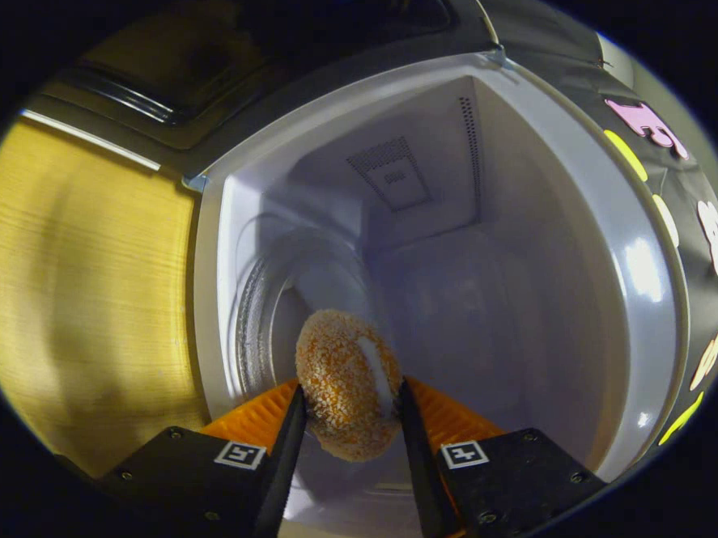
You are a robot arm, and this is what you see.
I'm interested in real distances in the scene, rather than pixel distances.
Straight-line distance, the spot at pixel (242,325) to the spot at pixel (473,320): 0.361 m.
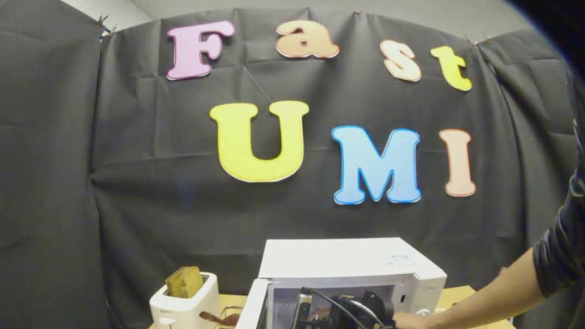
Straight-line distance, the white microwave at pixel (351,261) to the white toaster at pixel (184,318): 0.428 m.
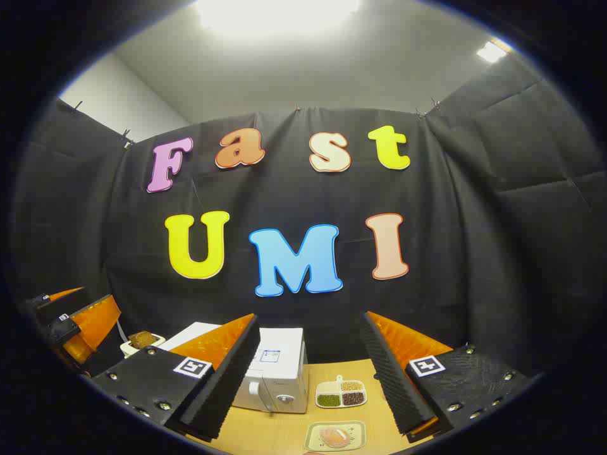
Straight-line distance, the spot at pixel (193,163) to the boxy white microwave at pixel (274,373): 0.970 m.
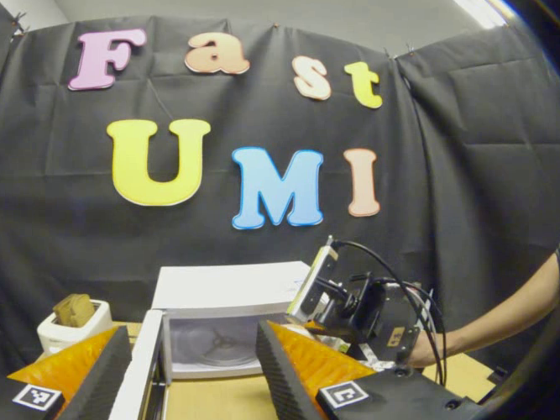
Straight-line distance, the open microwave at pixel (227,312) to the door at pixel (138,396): 0.273 m.
